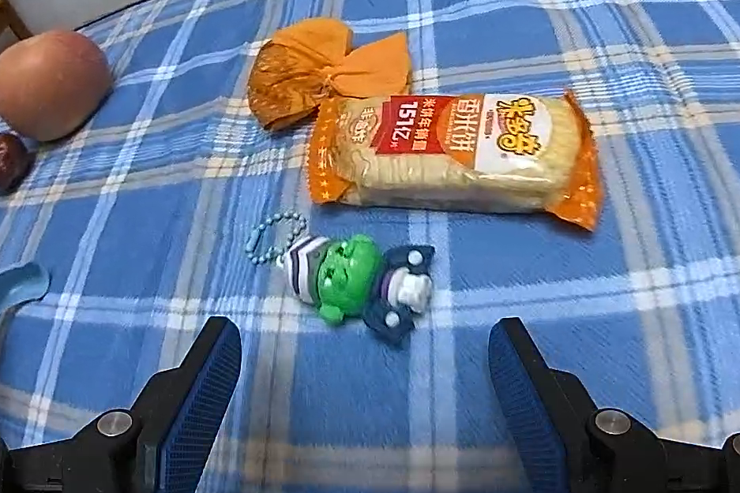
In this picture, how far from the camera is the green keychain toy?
13.3 centimeters
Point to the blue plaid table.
column 657, row 9
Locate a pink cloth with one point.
This image doesn't seem to have a pink cloth in it.
